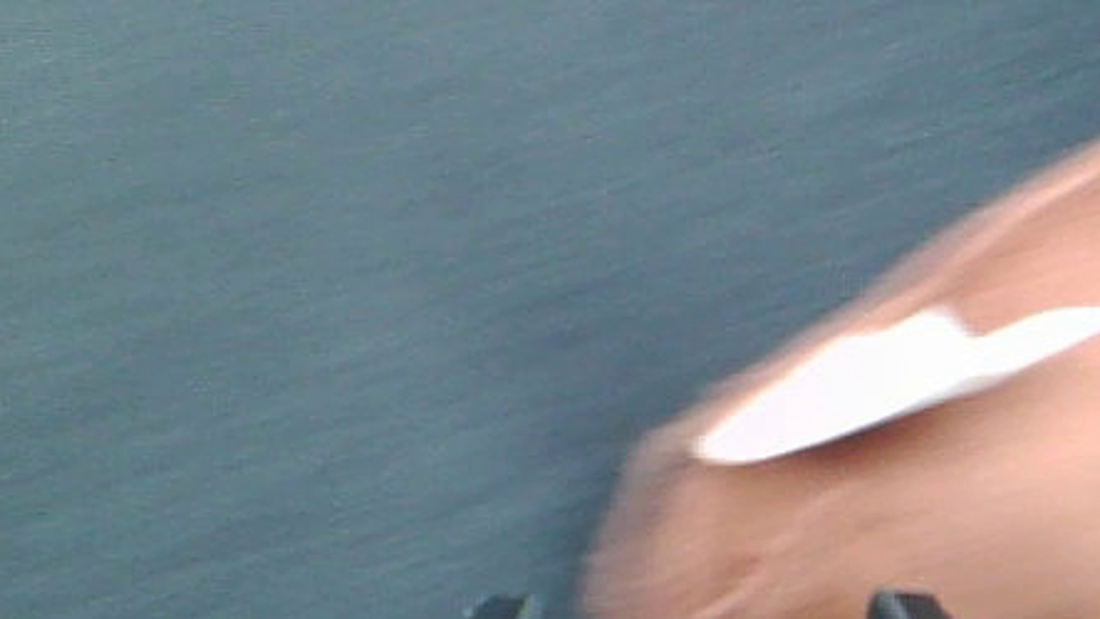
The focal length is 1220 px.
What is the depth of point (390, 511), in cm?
17.6
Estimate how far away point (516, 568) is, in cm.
16.5
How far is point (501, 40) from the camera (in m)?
0.226
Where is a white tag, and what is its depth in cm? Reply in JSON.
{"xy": [880, 377], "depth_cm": 16.0}
